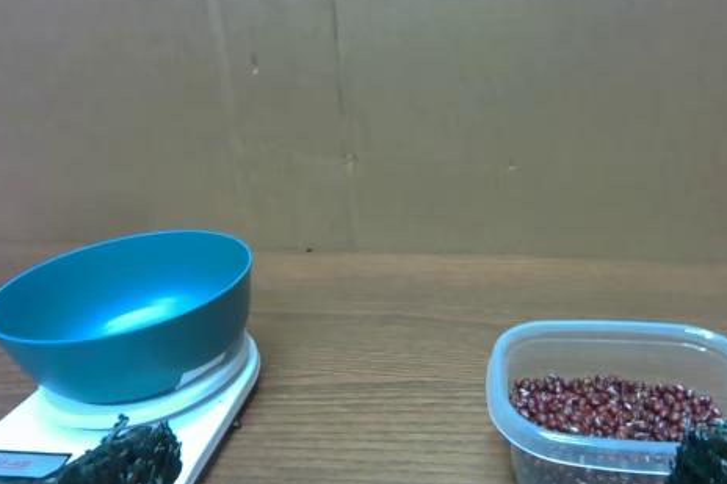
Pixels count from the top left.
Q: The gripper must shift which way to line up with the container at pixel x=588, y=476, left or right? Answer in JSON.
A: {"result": "right"}
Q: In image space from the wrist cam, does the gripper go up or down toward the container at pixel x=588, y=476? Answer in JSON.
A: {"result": "down"}
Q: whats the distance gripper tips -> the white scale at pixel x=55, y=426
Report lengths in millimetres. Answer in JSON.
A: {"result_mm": 353}
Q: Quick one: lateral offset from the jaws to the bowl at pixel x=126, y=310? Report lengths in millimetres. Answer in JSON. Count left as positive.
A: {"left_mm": 255}
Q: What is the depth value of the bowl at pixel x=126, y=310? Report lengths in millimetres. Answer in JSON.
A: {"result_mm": 422}
